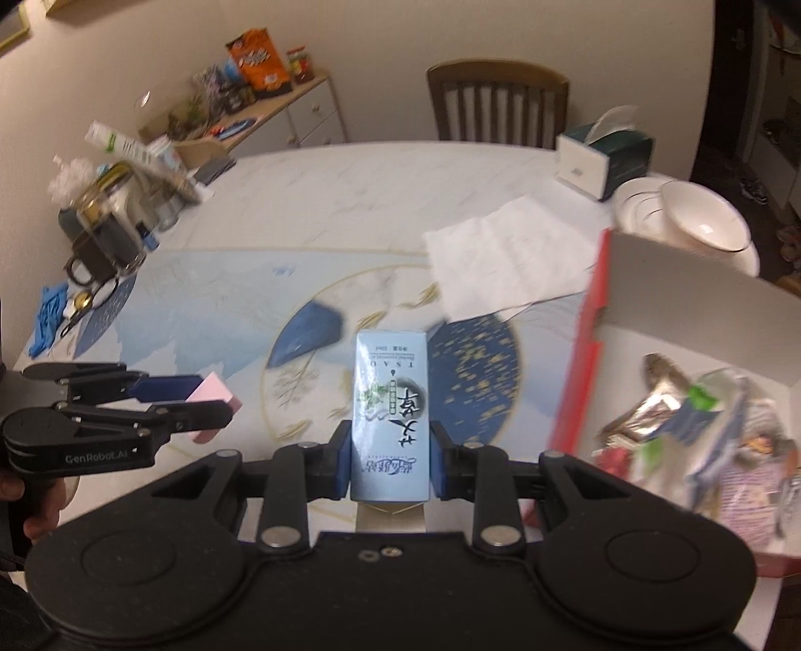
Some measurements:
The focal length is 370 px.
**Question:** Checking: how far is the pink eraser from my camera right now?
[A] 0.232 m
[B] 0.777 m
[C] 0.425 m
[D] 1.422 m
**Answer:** A

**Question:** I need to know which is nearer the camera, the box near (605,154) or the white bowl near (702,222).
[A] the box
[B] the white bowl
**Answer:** B

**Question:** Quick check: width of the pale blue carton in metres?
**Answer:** 0.027 m

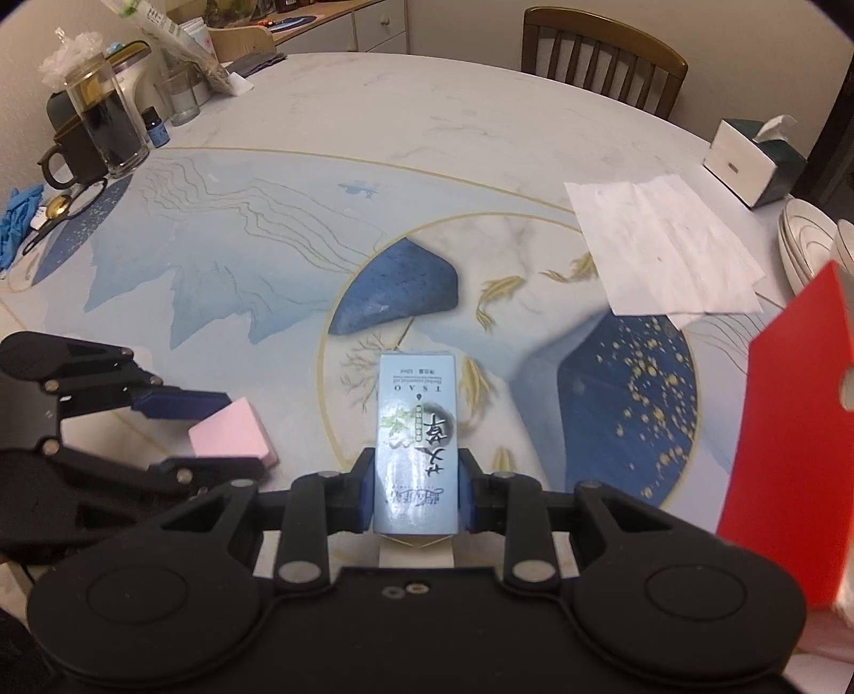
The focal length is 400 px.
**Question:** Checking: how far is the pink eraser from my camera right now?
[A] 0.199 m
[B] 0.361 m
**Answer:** A

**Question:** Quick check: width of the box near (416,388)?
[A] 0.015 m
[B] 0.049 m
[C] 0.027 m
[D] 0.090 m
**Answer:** C

